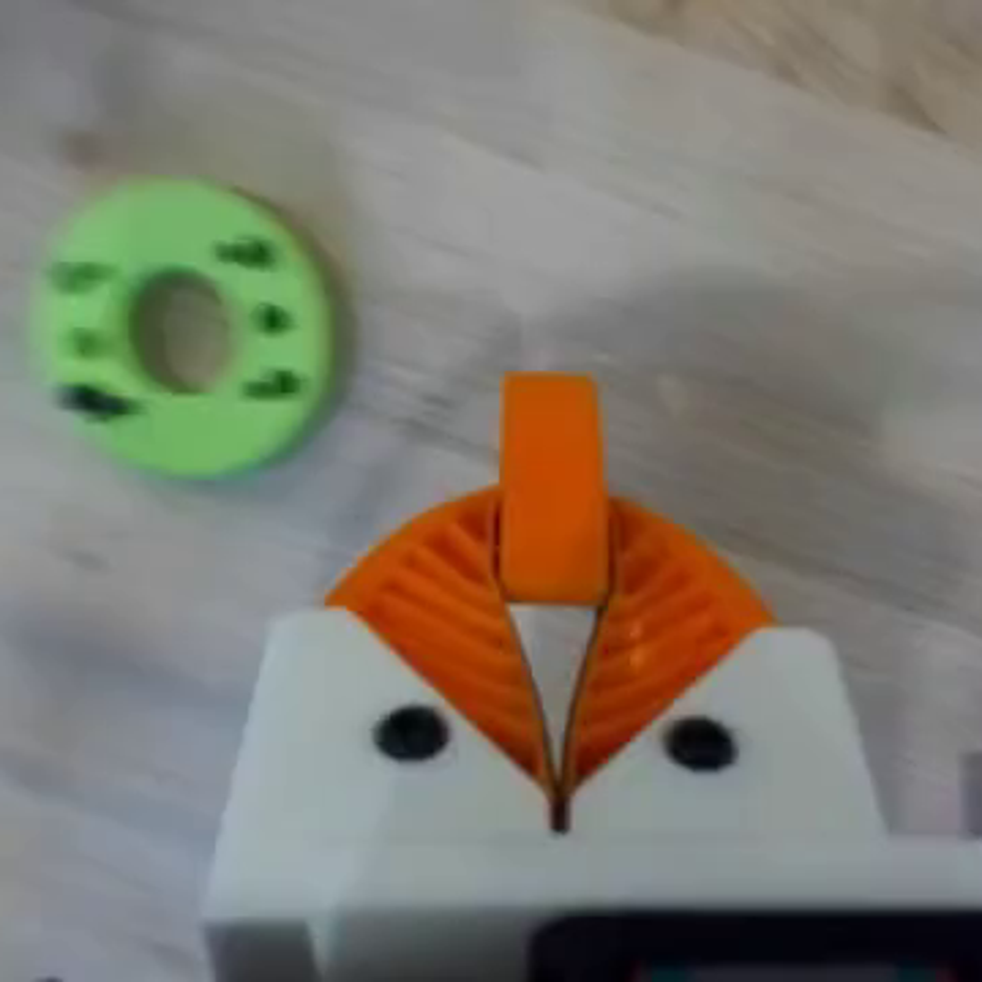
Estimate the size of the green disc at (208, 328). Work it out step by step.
Physical size ~ 9.0 cm
Endpoints: (34, 328), (331, 328)
Size in the image = 331 - 34 = 297 px
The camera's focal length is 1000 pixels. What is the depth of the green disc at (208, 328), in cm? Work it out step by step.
Depth = focal length * physical size / size in the image = 1000 * 9.0 / 297 = 30.3 cm
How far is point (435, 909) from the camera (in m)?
0.11
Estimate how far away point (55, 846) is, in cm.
34.1
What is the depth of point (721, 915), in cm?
10.9
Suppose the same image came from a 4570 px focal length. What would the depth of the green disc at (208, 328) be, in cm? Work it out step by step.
Depth = focal length * physical size / size in the image = 4570 * 9.0 / 297 = 138.5 cm
